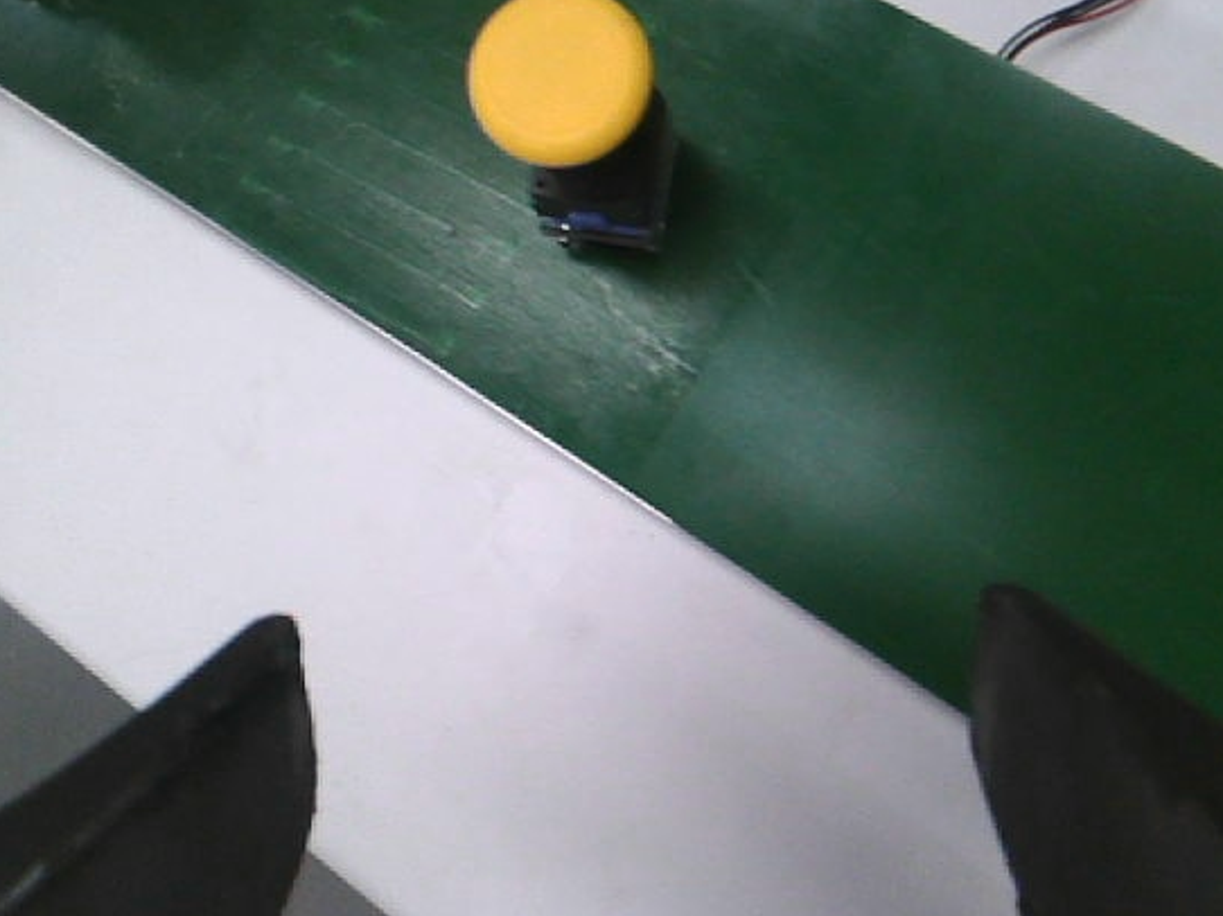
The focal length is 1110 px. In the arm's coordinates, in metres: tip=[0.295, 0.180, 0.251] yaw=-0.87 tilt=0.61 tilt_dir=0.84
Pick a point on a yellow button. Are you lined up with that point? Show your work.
Yellow button: at (562, 71)
Going straight down, the gripper lands at: (729, 667)
Offset right in the image ≈ -0.023 m
Offset up in the image ≈ 0.116 m
Image right, in the arm's axes = (cos(yaw), sin(yaw)) = (cos(-0.87), sin(-0.87)) = (0.645, -0.764)
Image up, in the arm's axes = (-sin(yaw), cos(yaw)) = (0.764, 0.645)
Move = offset right × image right + offset up × image up = -0.023 × (0.645, -0.764) + 0.116 × (0.764, 0.645) = (0.074, 0.092) m
New position = tip + move = (0.295, 0.180) + (0.074, 0.092) = (0.369, 0.272) m
Length of the move = √(0.074² + 0.092²) = 0.118 m
Lined up (within 0.02 m)? 0.118 ≥ 0.02, so no
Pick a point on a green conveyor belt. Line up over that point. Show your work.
Green conveyor belt: at (960, 337)
Going straight down, the gripper lands at: (729, 667)
Offset right in the image ≈ 0.063 m
Offset up in the image ≈ 0.080 m
Image right, in the arm's axes = (cos(yaw), sin(yaw)) = (cos(-0.87), sin(-0.87)) = (0.645, -0.764)
Image up, in the arm's axes = (-sin(yaw), cos(yaw)) = (0.764, 0.645)
Move = offset right × image right + offset up × image up = 0.063 × (0.645, -0.764) + 0.080 × (0.764, 0.645) = (0.102, 0.003) m
New position = tip + move = (0.295, 0.180) + (0.102, 0.003) = (0.397, 0.183) m
Length of the move = √(0.102² + 0.003²) = 0.102 m
Lined up before the move (within 0.02 m)? 0.102 ≥ 0.02, so no
